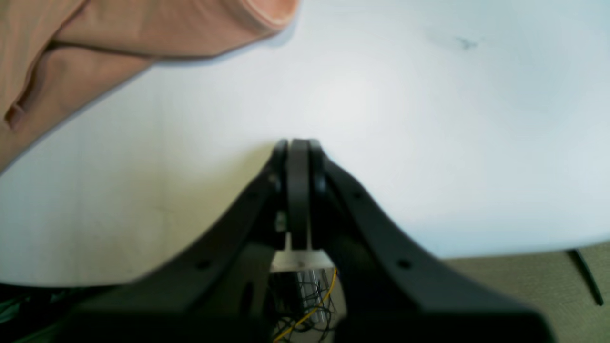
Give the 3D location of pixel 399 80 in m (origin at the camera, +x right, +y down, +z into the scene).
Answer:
(0.046, -0.045, 0.129)

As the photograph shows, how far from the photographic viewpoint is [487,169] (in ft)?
0.410

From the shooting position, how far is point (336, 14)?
13.3 cm

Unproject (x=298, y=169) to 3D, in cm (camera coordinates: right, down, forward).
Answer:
(-0.3, -0.1, 9.3)

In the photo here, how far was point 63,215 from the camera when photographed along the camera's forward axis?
0.165 metres

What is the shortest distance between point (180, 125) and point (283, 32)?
0.251 ft

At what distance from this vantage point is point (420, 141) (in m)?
0.129

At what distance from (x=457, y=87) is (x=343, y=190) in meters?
0.086

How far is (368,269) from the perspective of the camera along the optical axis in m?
0.066

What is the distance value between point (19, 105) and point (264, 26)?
0.166 meters

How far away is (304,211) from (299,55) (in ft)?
0.284

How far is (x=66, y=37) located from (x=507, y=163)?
0.246 meters

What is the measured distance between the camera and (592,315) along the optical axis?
0.689m

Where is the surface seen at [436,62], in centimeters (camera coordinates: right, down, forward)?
(6.3, -5.3, 12.6)

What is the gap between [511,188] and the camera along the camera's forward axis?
123mm

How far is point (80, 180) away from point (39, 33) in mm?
89

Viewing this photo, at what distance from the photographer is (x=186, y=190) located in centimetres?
14.9

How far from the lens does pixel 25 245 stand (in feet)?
0.567
